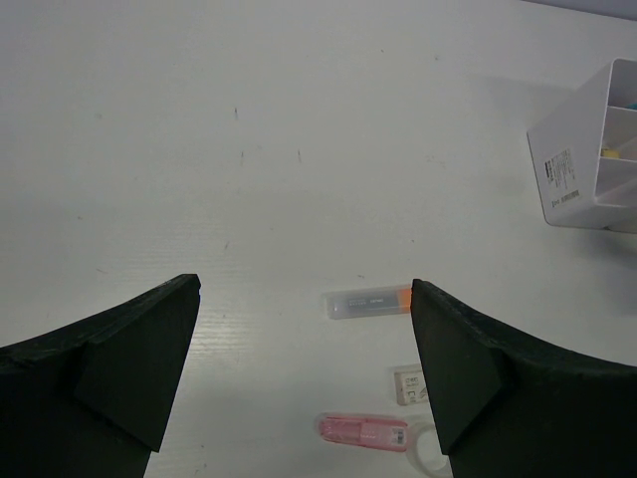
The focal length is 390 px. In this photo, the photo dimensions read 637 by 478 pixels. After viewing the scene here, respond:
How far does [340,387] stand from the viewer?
377 millimetres

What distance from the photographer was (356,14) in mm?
531

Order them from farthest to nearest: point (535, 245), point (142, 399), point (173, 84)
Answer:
point (535, 245) > point (173, 84) > point (142, 399)

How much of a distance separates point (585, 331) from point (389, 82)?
39.0 centimetres

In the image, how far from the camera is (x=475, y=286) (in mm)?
444

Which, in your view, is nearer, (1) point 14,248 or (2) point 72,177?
(1) point 14,248

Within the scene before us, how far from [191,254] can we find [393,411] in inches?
9.87

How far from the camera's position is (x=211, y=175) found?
0.412 meters

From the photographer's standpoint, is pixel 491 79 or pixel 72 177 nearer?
pixel 72 177

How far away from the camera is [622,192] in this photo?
19.25 inches

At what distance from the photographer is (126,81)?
423 millimetres

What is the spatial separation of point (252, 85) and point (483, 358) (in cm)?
44.4

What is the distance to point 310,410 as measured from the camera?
364mm

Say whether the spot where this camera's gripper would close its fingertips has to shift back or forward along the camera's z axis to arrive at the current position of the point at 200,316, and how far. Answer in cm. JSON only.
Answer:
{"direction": "forward", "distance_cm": 21.8}

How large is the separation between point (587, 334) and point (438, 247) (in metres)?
0.210

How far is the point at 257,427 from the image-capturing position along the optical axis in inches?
13.76

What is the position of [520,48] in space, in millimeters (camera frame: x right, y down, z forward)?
(307, -296, 588)

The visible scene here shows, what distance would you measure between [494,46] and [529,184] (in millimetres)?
227

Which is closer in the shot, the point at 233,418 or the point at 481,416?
the point at 481,416

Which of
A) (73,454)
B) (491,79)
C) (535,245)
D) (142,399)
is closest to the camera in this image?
(73,454)

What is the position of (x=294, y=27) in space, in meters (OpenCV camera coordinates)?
(-0.031, -0.276, 0.499)

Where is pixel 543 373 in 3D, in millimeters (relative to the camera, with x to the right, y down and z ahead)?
(36, 21, 61)

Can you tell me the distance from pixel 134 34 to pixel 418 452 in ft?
1.776

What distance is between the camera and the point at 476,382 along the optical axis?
3.42 inches

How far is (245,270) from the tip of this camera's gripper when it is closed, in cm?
25.0

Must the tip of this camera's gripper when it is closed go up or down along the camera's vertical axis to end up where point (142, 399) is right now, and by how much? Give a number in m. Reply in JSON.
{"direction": "down", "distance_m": 0.026}

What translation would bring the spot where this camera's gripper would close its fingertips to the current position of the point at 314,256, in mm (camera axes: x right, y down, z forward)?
(1, -2, 262)
